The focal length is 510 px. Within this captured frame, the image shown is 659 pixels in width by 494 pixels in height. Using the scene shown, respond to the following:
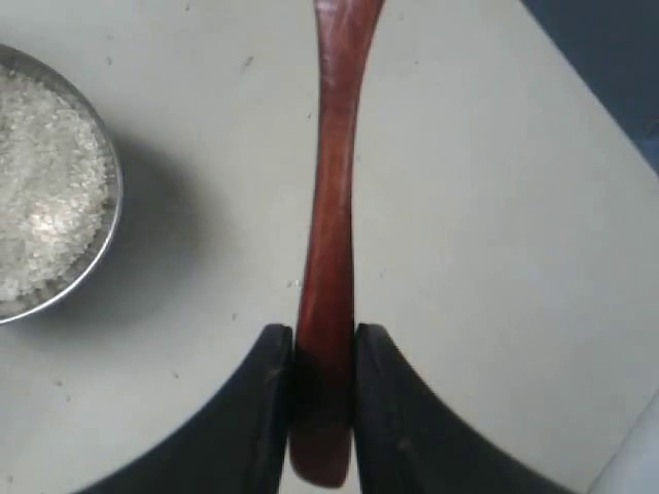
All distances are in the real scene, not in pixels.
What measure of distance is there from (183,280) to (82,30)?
16.0cm

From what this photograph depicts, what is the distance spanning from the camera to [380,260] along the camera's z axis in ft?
1.183

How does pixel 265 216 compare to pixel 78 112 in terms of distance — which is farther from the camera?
pixel 265 216

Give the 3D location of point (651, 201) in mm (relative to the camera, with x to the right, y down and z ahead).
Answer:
(263, -20, 417)

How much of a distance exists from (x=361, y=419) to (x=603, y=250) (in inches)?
14.86

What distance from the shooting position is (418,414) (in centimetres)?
8.0

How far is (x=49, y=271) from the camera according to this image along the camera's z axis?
27.0 centimetres

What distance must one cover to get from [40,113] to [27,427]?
18.8 cm

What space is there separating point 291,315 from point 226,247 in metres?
0.065

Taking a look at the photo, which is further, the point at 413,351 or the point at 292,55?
the point at 413,351

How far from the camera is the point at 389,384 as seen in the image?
0.290 ft

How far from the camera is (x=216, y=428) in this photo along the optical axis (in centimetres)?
7.4

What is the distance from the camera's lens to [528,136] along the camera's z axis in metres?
0.383

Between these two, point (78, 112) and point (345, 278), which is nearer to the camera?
point (345, 278)

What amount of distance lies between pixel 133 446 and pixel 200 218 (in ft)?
0.493

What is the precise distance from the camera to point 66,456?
0.315m

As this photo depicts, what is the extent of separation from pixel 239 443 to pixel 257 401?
0.012 metres

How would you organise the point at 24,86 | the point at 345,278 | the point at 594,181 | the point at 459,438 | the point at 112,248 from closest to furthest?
the point at 459,438 → the point at 345,278 → the point at 24,86 → the point at 112,248 → the point at 594,181

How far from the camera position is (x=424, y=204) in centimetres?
36.6

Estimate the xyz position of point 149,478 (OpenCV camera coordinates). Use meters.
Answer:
(-0.021, 0.030, 0.061)

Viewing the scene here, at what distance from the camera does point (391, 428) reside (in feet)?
0.246

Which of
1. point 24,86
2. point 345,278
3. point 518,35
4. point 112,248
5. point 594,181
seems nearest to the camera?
point 345,278

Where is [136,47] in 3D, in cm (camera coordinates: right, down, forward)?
(-11.5, -10.7, 30.8)
